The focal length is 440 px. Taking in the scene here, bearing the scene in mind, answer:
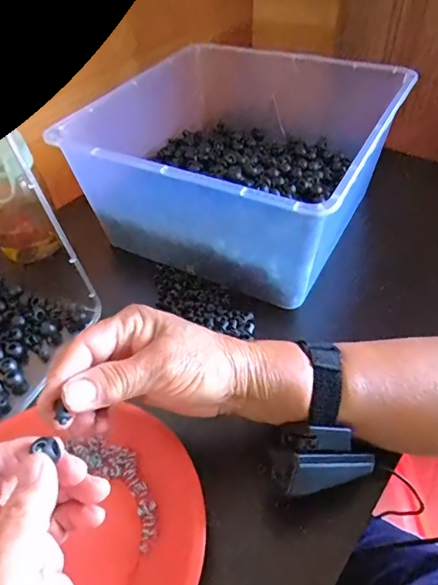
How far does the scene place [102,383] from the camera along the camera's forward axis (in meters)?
0.24

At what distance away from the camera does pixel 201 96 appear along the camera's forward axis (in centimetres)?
60.8

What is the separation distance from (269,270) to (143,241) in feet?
0.51

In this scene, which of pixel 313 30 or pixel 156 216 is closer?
pixel 156 216

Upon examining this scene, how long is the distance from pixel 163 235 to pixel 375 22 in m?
0.47

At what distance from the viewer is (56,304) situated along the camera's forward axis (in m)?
0.45

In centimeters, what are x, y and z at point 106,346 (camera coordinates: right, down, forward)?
(-6.7, 3.2, 26.1)

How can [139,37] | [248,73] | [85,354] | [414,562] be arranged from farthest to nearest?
[139,37] > [248,73] > [414,562] > [85,354]

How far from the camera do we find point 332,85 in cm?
54.9

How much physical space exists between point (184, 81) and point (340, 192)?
1.148 feet

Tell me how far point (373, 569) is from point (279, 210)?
36.4cm

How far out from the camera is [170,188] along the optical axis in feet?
1.29

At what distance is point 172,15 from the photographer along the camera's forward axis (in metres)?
0.98

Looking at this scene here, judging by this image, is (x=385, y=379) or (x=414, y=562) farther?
(x=414, y=562)

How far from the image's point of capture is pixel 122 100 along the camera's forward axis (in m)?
0.50

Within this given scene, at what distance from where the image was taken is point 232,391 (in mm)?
279

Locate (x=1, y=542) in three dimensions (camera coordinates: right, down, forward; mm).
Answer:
(-90, 103, 181)

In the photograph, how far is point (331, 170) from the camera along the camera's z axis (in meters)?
0.55

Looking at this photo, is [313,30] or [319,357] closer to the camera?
[319,357]

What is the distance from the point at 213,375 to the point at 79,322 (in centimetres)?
21.4

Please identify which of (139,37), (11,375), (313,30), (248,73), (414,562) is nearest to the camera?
(11,375)

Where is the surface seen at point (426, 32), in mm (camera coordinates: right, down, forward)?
(286, -357, 602)

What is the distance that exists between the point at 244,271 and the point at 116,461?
206 millimetres
